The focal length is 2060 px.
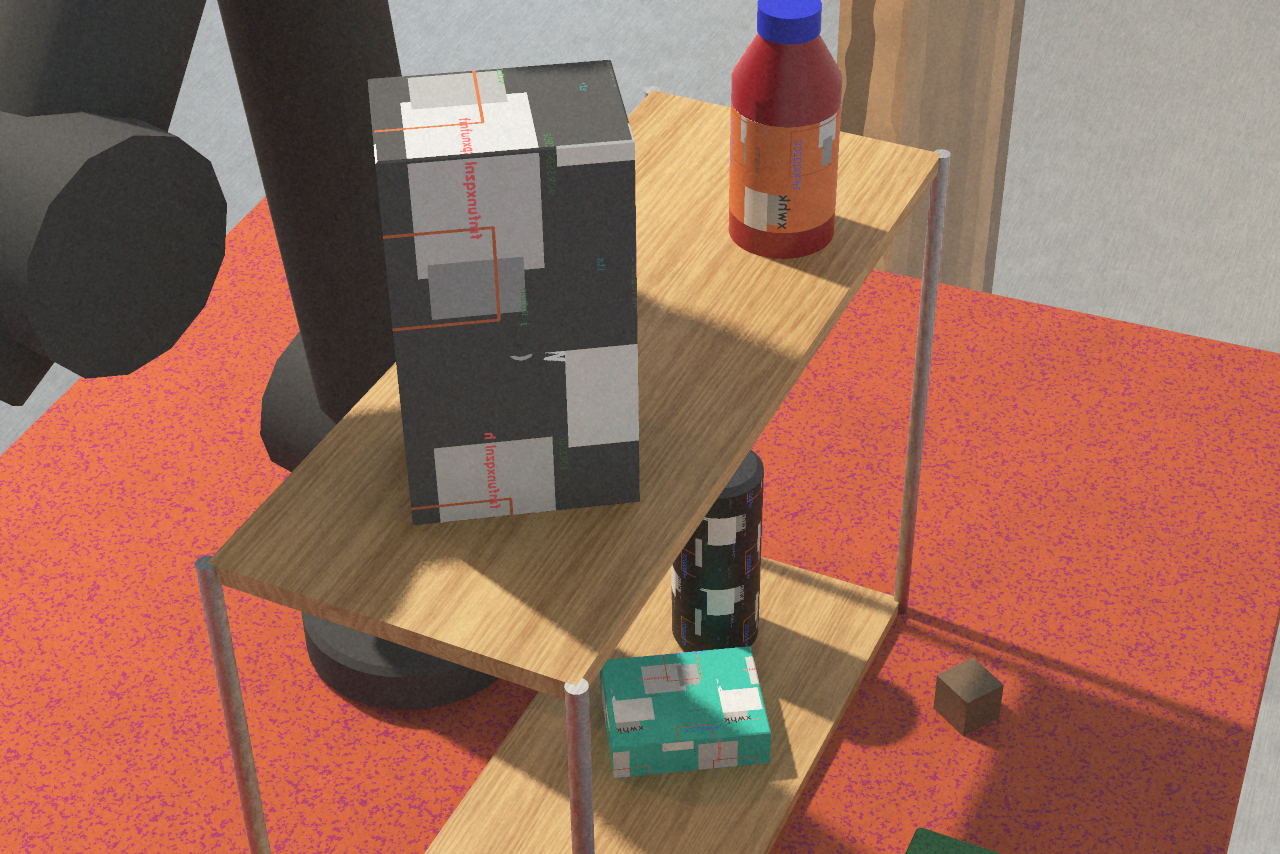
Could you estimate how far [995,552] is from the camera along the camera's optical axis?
1334 millimetres

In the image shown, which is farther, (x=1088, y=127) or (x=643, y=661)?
(x=1088, y=127)

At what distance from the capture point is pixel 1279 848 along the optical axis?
2239 mm

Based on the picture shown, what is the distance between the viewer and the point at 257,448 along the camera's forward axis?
1.427m

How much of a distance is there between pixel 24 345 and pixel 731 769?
518mm

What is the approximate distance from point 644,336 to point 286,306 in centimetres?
66.2

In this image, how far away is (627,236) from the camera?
2.572 ft

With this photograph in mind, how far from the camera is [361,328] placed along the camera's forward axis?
107.6 cm

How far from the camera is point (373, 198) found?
1.026 metres

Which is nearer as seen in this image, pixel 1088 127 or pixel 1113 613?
pixel 1113 613

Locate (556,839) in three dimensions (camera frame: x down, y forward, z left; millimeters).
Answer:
(228, 1136, 46)

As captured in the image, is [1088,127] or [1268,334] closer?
[1268,334]

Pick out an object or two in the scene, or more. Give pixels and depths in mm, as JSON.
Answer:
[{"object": "cube", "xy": [968, 696], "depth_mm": 1194}]

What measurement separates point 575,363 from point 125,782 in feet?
1.679

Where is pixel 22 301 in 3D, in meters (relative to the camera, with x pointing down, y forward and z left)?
(-0.048, 0.791, 0.237)

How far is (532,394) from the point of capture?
0.823 m

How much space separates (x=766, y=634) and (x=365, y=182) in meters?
0.408

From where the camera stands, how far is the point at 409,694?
1.215m
